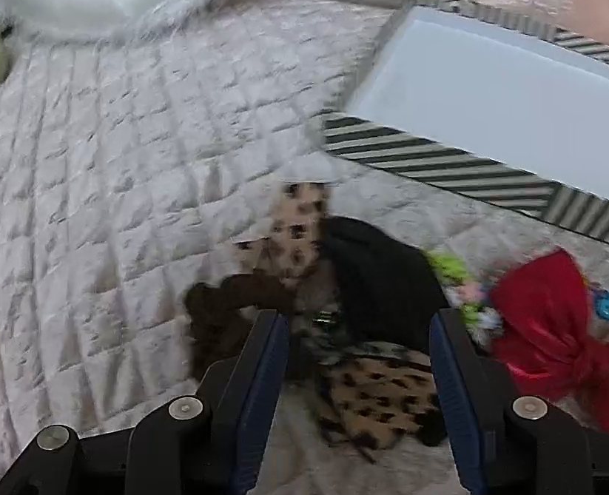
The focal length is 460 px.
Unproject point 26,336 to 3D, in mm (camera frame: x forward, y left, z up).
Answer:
(228, 164, -55)

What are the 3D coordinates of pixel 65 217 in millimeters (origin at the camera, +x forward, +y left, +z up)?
(278, 163, 17)

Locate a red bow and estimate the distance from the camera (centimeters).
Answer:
(575,338), 18.7 centimeters

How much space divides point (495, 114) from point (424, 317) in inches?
8.63

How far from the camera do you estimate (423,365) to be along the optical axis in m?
0.158

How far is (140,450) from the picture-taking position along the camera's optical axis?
0.226ft

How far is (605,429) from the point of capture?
0.170m

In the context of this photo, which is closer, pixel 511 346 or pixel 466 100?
pixel 511 346

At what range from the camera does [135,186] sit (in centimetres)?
29.3

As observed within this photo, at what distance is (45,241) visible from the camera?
0.267m

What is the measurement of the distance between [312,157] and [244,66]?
132 mm

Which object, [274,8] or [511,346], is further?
[274,8]

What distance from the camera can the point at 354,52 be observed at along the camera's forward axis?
15.10 inches

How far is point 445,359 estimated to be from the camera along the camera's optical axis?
0.312 feet

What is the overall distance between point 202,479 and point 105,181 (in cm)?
27.1

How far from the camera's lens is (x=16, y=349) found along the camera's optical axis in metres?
0.223

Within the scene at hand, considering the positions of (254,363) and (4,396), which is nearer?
(254,363)

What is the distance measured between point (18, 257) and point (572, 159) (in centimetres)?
39.7

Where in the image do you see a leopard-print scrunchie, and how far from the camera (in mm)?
(379, 394), 175 mm
